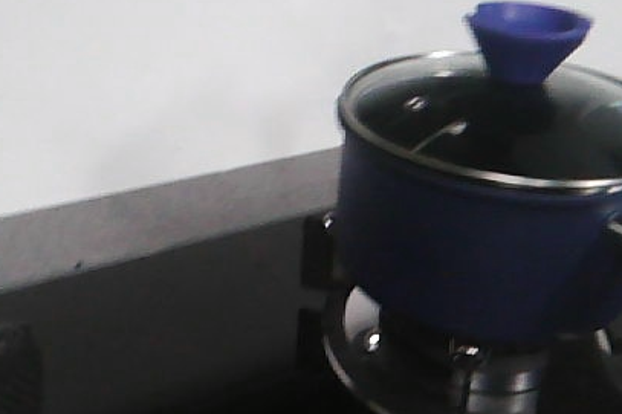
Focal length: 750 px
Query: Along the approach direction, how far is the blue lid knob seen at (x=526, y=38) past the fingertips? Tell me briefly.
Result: 24.2 cm.
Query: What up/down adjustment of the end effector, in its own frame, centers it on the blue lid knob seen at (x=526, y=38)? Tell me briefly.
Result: Go 0.7 cm up.
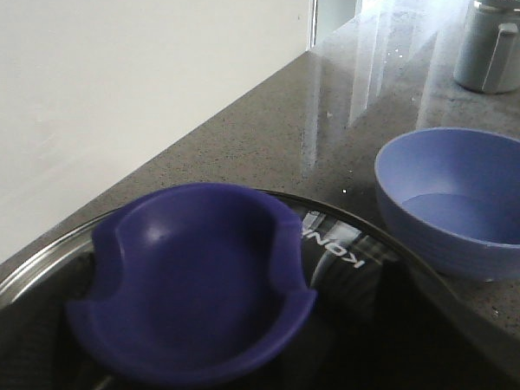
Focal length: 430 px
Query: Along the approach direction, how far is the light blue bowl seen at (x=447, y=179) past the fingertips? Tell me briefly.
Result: 26.6 cm.
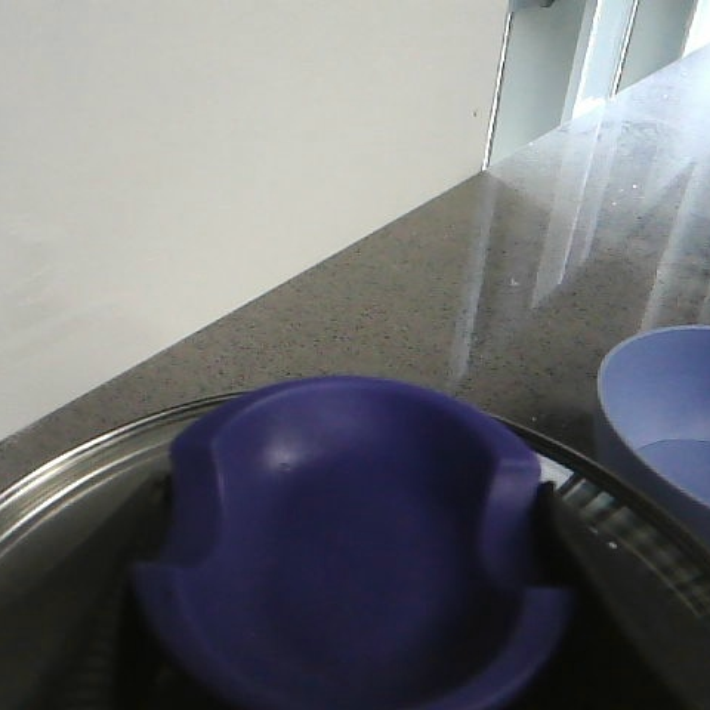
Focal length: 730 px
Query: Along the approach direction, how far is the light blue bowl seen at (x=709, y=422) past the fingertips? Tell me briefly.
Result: 24.7 cm.
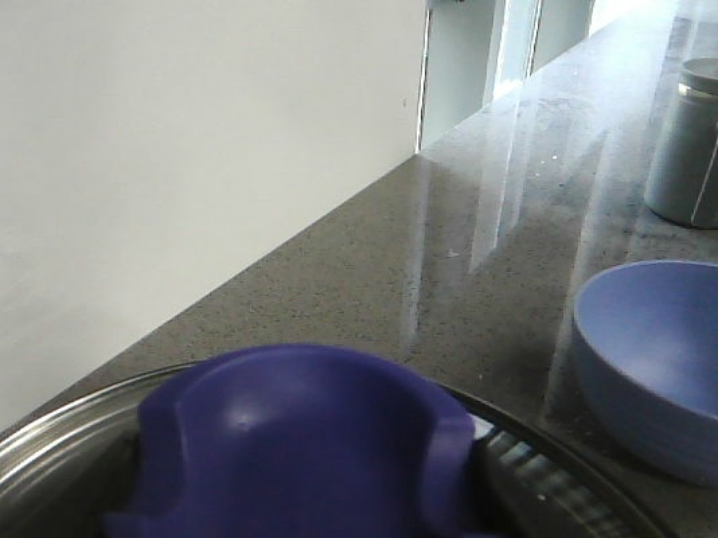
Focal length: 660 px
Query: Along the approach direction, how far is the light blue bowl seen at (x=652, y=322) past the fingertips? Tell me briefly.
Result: 25.9 cm.
